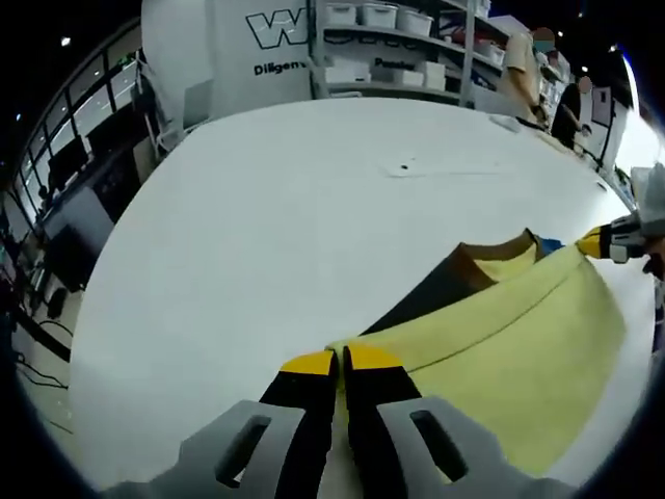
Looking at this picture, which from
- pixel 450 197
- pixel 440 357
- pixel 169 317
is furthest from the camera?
pixel 450 197

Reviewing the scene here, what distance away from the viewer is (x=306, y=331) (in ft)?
0.455

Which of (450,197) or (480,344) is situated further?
(450,197)

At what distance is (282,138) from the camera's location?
0.374 meters

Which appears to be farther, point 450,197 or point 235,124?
point 235,124

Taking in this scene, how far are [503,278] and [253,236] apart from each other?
23.5cm

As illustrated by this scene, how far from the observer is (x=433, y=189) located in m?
0.246

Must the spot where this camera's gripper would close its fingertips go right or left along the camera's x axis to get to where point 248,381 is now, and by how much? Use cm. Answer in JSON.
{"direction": "left", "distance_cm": 5.4}

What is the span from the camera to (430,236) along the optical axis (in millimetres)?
193

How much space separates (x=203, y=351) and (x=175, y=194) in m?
0.265

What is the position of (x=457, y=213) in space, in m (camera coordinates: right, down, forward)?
(0.133, -0.039, 0.216)

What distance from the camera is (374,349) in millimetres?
100

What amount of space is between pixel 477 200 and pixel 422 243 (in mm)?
126

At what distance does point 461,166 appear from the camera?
11.59 inches

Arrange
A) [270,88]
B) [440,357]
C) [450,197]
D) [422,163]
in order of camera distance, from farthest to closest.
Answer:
[270,88] → [422,163] → [450,197] → [440,357]

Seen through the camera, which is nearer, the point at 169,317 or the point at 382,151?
the point at 169,317

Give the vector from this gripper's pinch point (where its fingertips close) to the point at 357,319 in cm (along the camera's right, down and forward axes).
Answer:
(1.7, -0.3, 1.9)

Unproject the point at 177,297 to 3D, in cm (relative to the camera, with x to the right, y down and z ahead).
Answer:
(-14.0, 4.2, 15.3)

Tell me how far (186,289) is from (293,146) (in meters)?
0.285

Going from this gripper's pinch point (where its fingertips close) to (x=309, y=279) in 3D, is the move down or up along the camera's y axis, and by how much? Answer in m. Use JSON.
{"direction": "up", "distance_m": 0.028}

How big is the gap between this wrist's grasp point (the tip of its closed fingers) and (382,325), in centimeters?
3.5

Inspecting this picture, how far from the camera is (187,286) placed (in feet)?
0.529

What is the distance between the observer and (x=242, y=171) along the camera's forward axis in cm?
29.2

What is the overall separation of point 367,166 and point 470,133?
0.392 meters

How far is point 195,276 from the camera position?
0.553 feet

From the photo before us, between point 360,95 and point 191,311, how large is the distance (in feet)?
5.849

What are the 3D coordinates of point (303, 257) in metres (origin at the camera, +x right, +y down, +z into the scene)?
(-0.027, 0.006, 0.181)
